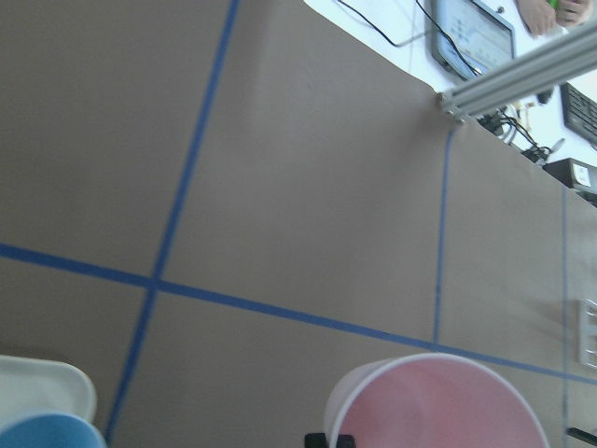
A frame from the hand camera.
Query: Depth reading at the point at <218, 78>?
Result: ~18.3 inches
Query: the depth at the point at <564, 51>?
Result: ~21.6 inches
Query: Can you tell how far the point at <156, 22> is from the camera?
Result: ~17.0 inches
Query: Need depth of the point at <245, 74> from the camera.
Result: ~19.2 inches
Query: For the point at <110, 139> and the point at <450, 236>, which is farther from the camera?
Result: the point at <450, 236>
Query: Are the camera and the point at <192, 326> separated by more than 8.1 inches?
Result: yes
